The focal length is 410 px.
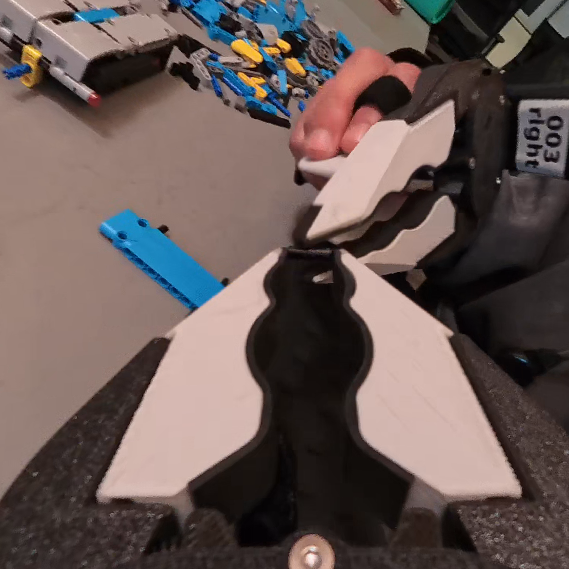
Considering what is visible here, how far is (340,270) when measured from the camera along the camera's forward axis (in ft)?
0.407

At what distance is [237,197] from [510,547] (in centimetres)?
28.8

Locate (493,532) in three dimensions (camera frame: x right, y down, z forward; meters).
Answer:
(0.030, 0.035, 0.055)

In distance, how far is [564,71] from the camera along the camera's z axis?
3.999 ft

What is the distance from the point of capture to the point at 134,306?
0.222m

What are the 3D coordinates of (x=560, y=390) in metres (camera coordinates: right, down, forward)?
(0.182, 0.070, 0.256)

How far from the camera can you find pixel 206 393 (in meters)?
0.081

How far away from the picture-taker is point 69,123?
0.269 metres

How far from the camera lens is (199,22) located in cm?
43.1

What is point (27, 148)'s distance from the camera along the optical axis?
243mm

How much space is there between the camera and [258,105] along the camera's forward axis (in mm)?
395

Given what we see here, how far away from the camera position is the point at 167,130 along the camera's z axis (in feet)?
1.033

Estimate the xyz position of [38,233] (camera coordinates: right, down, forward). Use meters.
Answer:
(-0.121, -0.025, 0.217)
